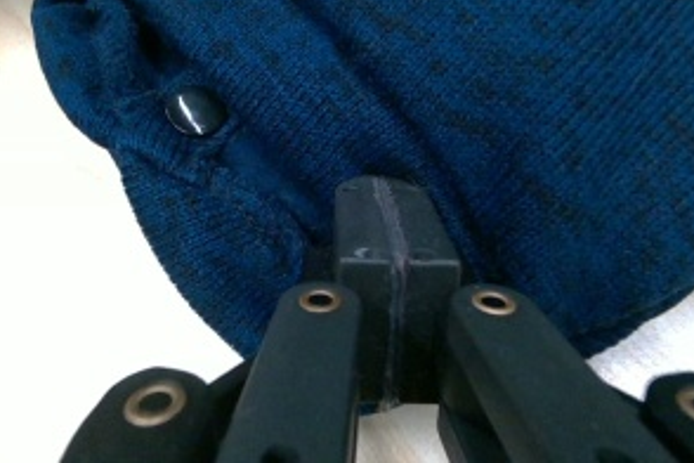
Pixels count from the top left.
[request] I'm curious how wide the dark button at (194,112) is. Answer in mm.
[reply] 11 mm.
